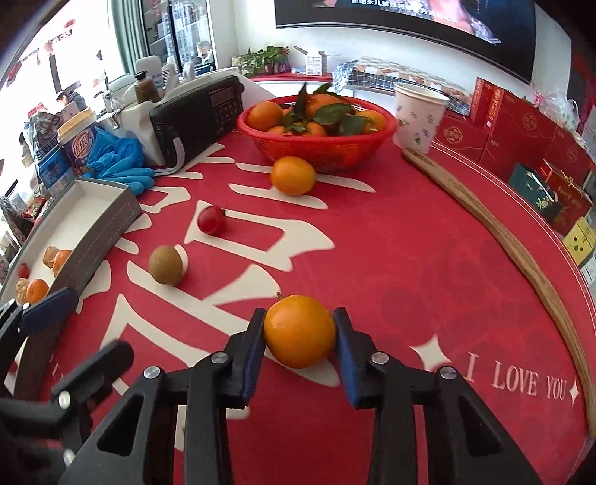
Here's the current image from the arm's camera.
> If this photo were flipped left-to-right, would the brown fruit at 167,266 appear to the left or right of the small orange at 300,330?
Right
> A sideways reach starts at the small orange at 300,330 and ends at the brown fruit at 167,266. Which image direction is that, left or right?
Left
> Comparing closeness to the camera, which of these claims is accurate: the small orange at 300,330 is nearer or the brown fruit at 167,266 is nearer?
The small orange is nearer
